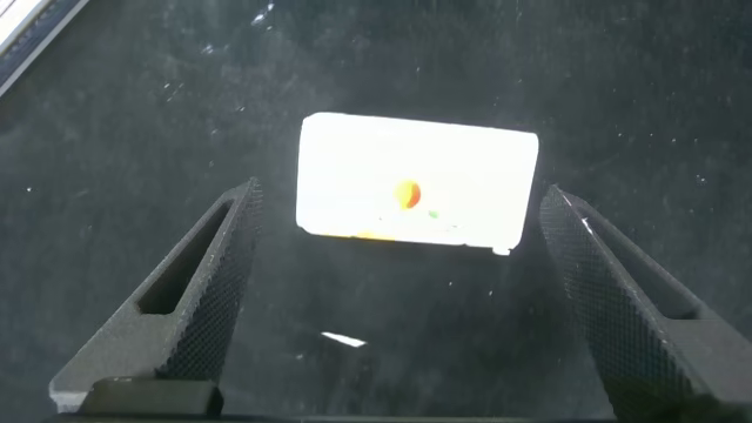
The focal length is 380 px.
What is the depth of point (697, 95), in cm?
16.2
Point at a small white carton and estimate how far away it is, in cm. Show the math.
Position in the image: (417, 180)
Edge pixels: (297, 170), (529, 194)
Size in pixels = sqrt((529 - 297)^2 + (194 - 170)^2) = 233 px
Actual size ≈ 7.9 cm
Depth = focal length * actual size / size in pixels = 380 * 7.9 / 233 = 12.9 cm
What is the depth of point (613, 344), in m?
0.088
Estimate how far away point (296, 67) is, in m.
0.154
